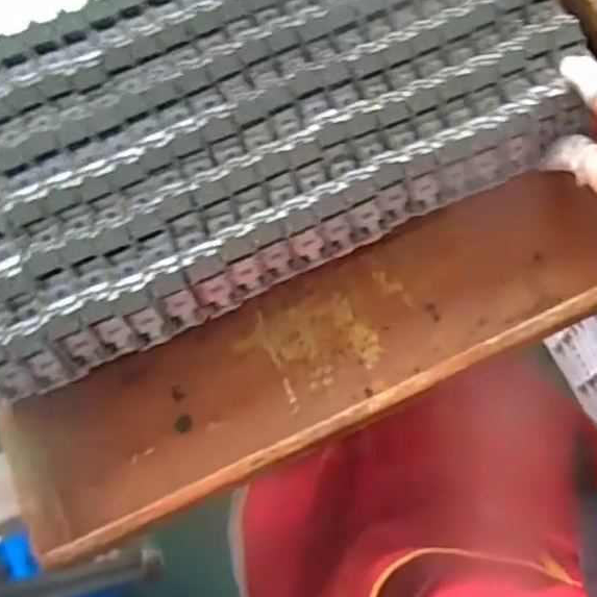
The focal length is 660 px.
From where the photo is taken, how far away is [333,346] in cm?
49.0

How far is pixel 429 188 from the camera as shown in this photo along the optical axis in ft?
1.55

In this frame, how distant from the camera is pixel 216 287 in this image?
0.48 meters

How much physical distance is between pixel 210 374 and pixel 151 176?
149mm

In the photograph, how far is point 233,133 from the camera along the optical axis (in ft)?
1.61

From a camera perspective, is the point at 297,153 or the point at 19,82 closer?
the point at 297,153

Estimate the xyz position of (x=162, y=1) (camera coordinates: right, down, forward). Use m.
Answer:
(-0.105, -0.240, 0.555)

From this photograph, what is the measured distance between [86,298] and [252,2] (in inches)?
10.10

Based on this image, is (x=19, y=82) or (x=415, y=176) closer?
(x=415, y=176)

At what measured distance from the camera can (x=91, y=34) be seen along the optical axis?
540 millimetres

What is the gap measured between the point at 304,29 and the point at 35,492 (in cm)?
37.7

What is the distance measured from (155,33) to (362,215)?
20.8 cm

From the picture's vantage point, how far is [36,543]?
1.570 feet

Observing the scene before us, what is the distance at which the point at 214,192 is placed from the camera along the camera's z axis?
478 millimetres

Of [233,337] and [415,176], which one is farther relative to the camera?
[233,337]

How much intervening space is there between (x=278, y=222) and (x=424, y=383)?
147mm

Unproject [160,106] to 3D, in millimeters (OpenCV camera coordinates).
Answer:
(-97, -143, 511)

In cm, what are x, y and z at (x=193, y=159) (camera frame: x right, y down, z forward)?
(-7.2, -10.1, 49.9)

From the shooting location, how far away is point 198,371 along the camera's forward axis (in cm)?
50.0

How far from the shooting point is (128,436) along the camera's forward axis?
488mm

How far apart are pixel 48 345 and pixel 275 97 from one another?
0.756ft
